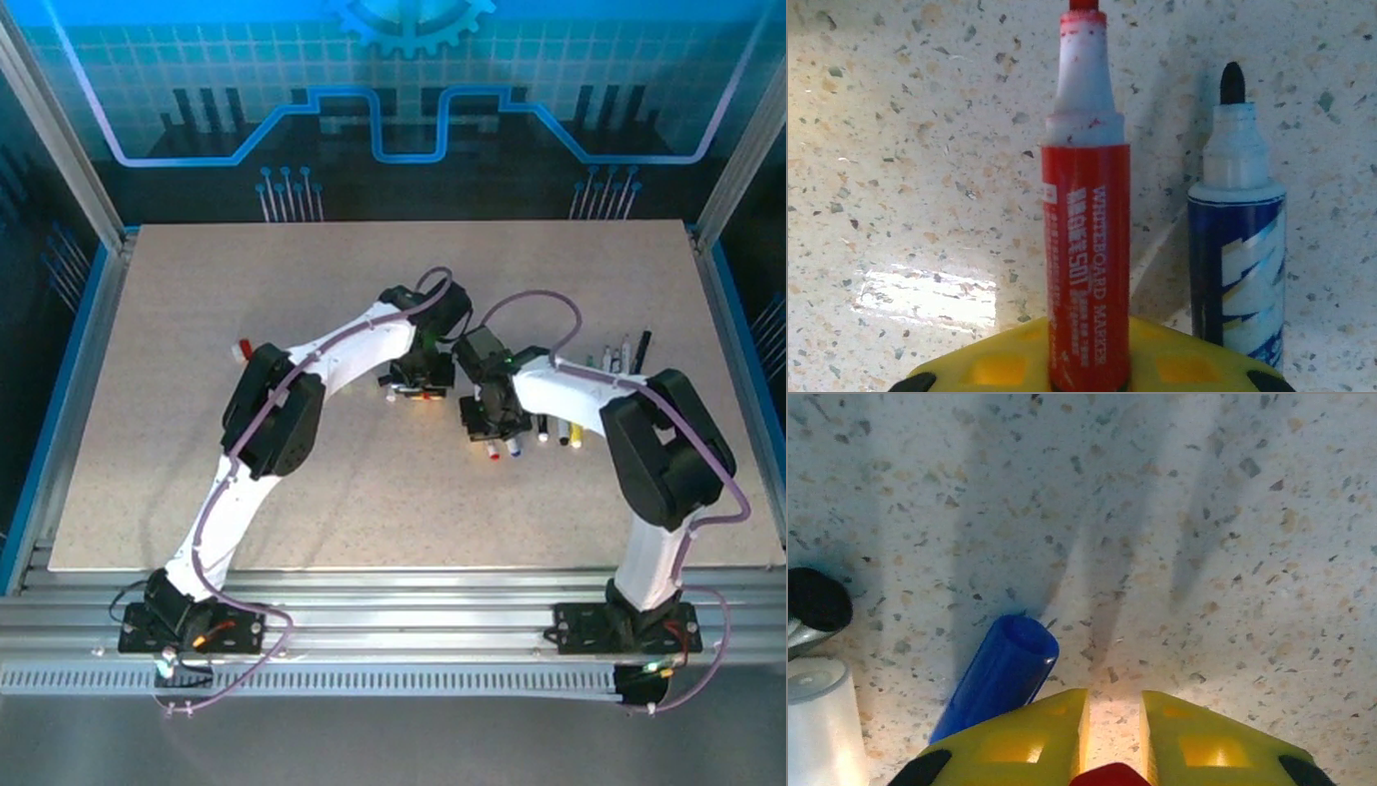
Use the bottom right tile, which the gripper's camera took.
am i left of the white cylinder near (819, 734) No.
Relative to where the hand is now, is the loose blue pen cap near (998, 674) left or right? Left.
